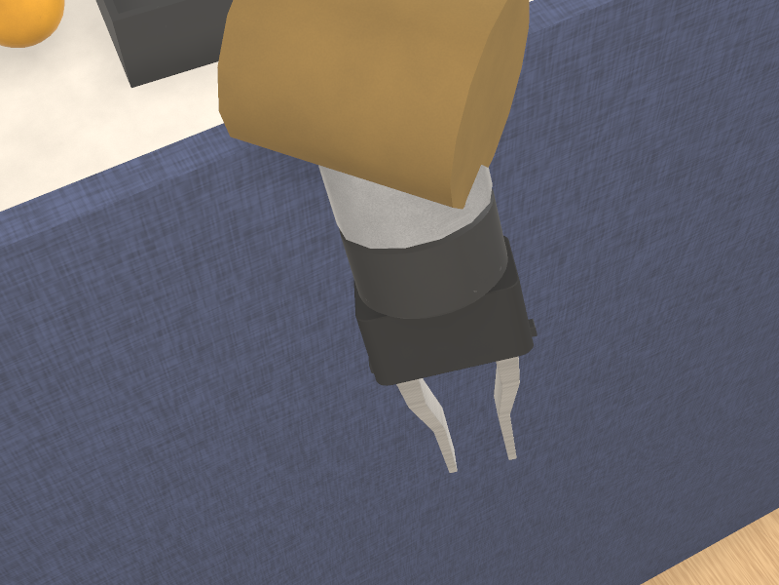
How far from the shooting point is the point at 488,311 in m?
0.556

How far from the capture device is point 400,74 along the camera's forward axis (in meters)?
0.462

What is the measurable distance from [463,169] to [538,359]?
0.421 meters

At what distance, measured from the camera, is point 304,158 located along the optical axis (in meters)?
0.510

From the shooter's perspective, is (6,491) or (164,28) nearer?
(6,491)

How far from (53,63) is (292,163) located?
0.515 m

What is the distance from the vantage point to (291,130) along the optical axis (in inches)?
19.34

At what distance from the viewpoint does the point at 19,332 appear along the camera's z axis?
57.1 cm

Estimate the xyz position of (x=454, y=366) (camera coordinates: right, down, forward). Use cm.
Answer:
(3.1, 3.6, 57.3)

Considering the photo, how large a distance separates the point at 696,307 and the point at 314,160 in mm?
546

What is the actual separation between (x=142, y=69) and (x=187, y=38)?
0.152 ft

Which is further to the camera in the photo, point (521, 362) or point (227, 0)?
point (227, 0)

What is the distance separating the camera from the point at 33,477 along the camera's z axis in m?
0.674

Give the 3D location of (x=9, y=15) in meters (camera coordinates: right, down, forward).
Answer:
(-0.312, -0.227, 0.967)

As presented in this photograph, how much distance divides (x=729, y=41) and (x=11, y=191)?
0.560m

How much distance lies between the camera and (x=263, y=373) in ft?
2.336

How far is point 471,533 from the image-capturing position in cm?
112.3

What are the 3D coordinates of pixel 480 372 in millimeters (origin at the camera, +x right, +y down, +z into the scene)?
(67, 59, 861)

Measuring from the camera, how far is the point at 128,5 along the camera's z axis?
1.045m

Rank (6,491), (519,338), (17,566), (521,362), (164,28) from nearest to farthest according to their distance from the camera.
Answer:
(519,338), (6,491), (17,566), (521,362), (164,28)

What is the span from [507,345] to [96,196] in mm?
205

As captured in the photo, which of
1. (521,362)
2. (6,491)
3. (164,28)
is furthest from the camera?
(164,28)

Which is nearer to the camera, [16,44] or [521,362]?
[521,362]
